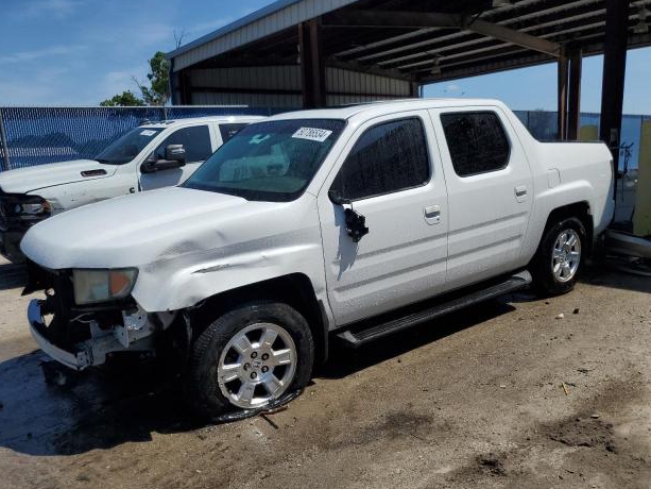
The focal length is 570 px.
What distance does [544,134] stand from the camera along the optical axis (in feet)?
65.2

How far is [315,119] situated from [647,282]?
4.10m

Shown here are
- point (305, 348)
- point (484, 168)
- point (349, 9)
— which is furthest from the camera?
point (349, 9)

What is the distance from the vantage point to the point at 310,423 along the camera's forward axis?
11.6 feet

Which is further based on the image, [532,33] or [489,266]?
[532,33]

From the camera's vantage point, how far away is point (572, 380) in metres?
3.89

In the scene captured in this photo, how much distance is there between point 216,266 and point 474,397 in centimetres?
188

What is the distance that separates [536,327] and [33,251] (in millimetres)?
3910

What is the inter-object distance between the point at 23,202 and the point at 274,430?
16.1 ft

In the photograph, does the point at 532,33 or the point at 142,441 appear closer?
the point at 142,441

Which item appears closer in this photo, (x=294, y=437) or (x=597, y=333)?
(x=294, y=437)

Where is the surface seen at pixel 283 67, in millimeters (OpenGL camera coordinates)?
(-1610, 6699, -21776)

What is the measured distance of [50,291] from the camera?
455 cm

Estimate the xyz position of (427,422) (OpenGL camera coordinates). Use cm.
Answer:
(62, -108, -347)

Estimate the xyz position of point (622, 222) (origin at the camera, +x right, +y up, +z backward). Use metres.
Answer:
(4.70, 0.34, -9.07)

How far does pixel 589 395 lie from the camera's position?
12.0ft

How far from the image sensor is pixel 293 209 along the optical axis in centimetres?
360

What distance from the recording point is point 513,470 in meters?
2.93

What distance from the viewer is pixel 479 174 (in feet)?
15.0

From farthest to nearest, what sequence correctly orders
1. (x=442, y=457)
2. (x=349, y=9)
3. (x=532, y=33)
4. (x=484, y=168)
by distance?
(x=532, y=33) → (x=349, y=9) → (x=484, y=168) → (x=442, y=457)

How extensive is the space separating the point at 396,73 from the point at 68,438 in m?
23.2

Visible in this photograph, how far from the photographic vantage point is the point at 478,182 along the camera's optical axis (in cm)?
452

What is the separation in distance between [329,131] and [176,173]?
4185mm
